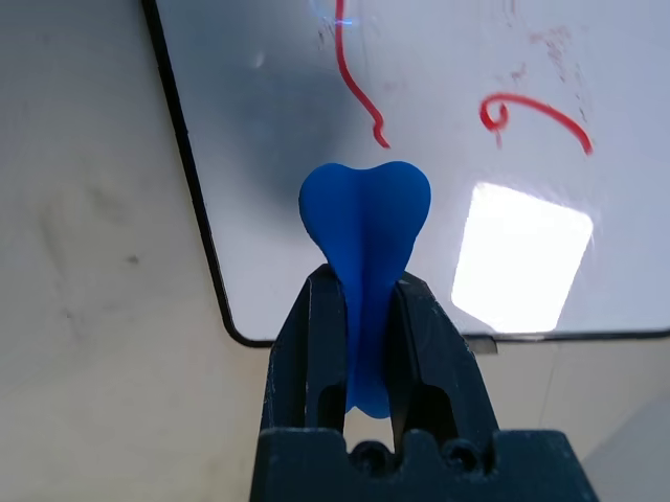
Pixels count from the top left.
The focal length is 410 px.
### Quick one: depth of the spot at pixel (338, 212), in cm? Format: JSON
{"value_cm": 10.2}

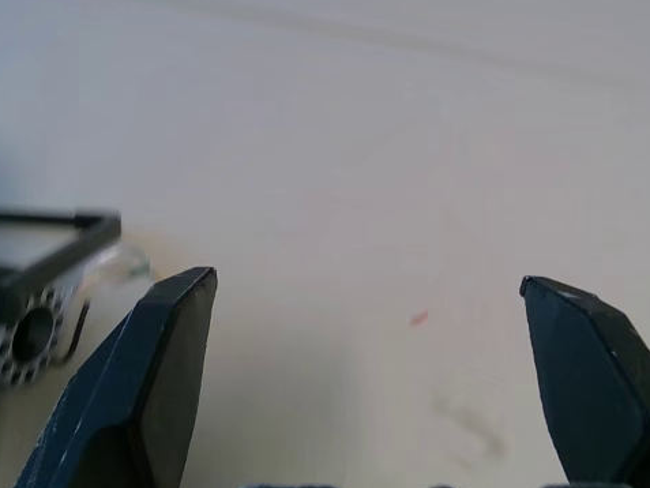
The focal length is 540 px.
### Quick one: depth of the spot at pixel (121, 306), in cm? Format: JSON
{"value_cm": 23.9}

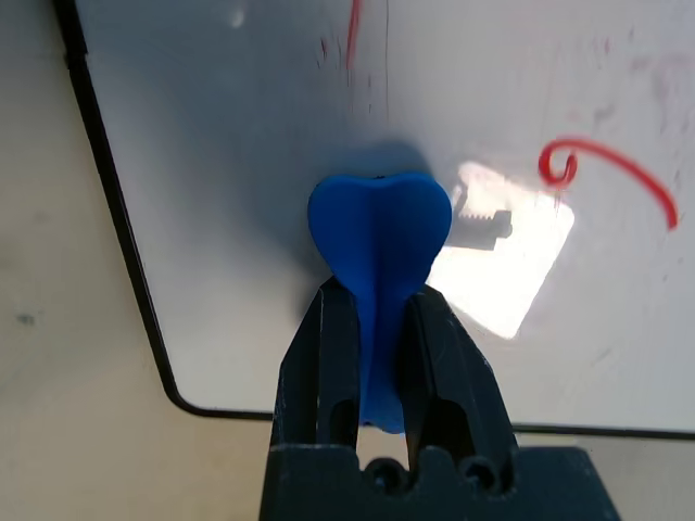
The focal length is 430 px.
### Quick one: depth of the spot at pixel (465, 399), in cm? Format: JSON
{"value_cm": 7.8}

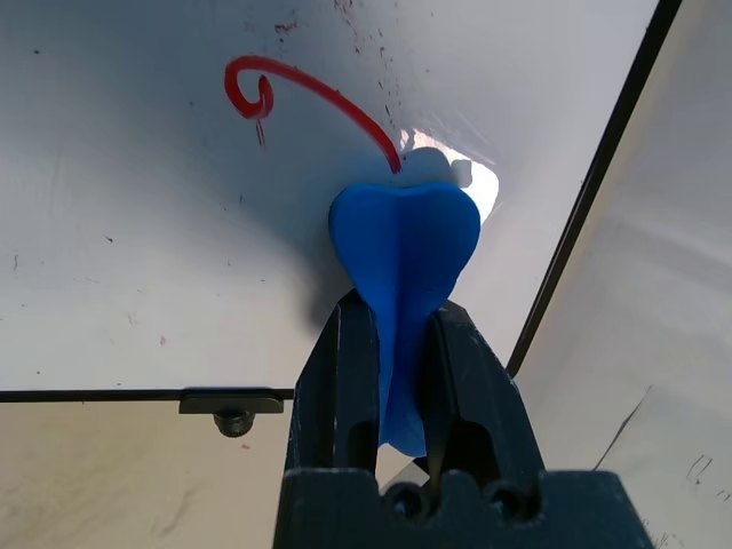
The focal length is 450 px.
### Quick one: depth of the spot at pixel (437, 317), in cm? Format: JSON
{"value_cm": 10.5}

